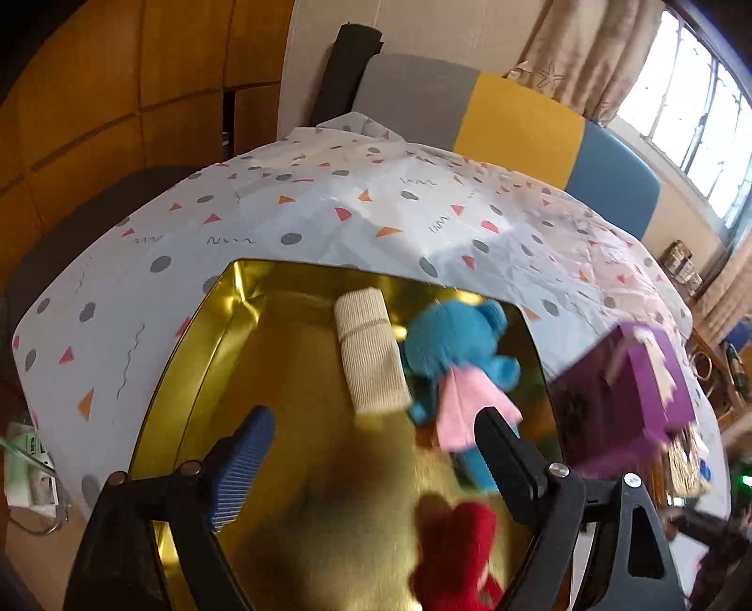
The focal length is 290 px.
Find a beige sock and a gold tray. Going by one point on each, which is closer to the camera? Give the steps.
Beige sock: at (372, 365), depth ~ 20.8 cm
Gold tray: at (322, 533), depth ~ 15.3 cm
Compare the depths: 15.3 < 20.8
Answer: gold tray
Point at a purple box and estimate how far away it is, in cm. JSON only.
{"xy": [596, 440], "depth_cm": 15.2}
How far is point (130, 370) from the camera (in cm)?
19.6
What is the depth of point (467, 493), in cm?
18.5
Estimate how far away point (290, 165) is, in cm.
52.8
